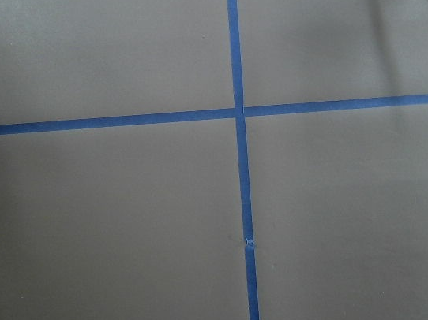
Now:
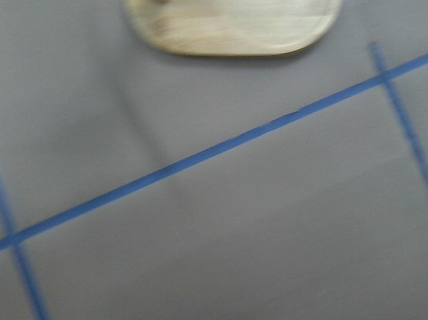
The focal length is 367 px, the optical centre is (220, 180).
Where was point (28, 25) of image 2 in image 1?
out of view
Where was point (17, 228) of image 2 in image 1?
[247, 103]
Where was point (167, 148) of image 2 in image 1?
[404, 80]
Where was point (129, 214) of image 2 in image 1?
[349, 127]
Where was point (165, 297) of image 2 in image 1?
[355, 211]
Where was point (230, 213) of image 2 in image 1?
out of view
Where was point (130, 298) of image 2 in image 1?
[324, 201]
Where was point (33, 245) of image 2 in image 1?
[256, 124]
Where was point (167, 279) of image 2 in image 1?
[362, 197]
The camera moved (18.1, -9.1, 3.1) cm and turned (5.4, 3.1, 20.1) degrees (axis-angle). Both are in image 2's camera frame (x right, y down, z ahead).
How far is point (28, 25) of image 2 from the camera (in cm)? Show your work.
Same point in image 1: out of view, so can't triangulate
Depth ~ 37.2 cm
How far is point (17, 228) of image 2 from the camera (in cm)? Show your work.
Same point in image 1: (247, 103)
Lens distortion: small
Corrected for the turn = (247, 103) rotated by (-5.4, -3.1, -20.1) degrees = (206, 137)
Parallax in x = 206 - 17 = 189 px
Pixels from centre = 206 - 220 = -14 px
Depth = (focal length * move right - pixels from centre * move ahead) / parallax = (367 * 18.1 - (-14) * 3.1) / 189 = (6642.7 - (-43.4)) / 189 = 6686.1 / 189 = 35.4 cm
